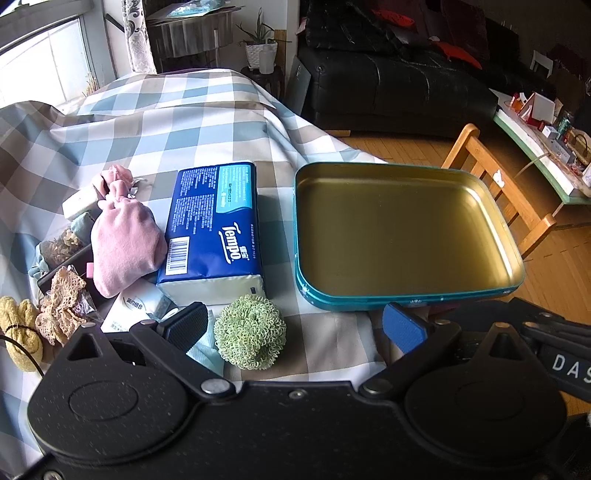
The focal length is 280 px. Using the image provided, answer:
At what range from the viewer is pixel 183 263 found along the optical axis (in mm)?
223

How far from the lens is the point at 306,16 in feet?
2.892

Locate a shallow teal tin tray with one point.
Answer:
(406,299)

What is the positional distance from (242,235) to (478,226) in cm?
32.8

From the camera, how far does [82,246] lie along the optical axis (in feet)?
0.822

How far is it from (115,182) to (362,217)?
0.953 ft

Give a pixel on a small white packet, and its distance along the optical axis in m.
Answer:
(139, 307), 0.226 m

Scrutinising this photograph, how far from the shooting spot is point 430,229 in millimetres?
333

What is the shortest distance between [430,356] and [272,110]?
569 millimetres

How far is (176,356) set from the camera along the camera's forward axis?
2.75 inches

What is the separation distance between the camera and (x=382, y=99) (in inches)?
37.53

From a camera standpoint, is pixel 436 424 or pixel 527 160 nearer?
pixel 436 424

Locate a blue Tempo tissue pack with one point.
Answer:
[212,222]

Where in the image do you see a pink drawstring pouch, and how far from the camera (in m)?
(124, 240), 0.202 m

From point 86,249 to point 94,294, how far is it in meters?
0.049

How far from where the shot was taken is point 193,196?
27.0cm

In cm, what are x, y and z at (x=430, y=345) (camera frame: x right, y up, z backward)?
(4.3, -3.4, -7.7)

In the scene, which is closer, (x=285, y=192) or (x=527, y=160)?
(x=285, y=192)

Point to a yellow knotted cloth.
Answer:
[17, 329]

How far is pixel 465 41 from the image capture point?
1.591 m

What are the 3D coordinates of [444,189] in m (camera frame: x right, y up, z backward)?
(0.223, 0.078, -0.375)

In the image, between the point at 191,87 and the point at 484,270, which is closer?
the point at 484,270
